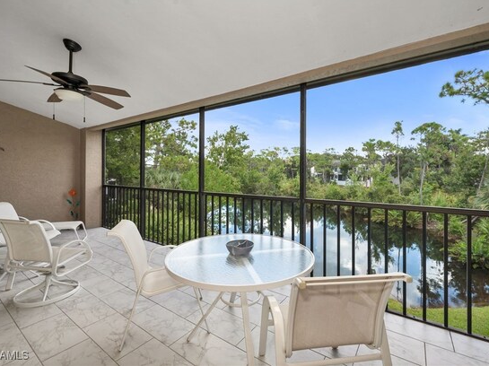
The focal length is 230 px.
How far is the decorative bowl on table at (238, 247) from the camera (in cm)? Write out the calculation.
Edge pixels: (225, 246), (253, 246)
True size ≈ 21.4 cm
Size in the image = 253 − 225 = 28 px
Depth = focal length × true size / size in the image = 230 × 21.4 / 28 = 175.8 cm
